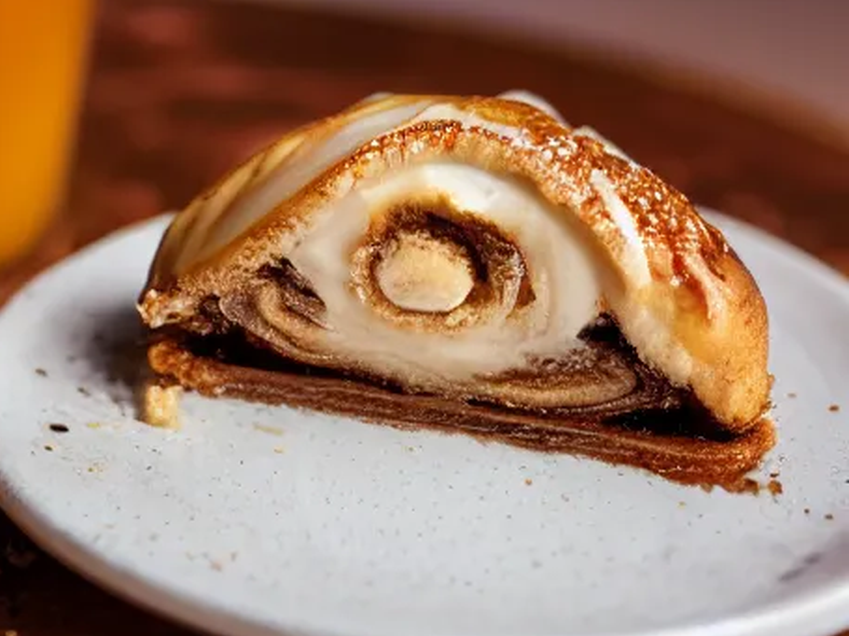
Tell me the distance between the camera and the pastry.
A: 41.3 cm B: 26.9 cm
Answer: A
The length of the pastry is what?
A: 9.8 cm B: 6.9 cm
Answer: A
